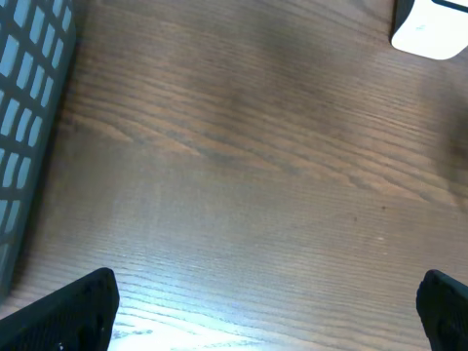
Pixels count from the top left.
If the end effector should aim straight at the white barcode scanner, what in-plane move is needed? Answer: Right by 7.8 inches and up by 2.8 inches.
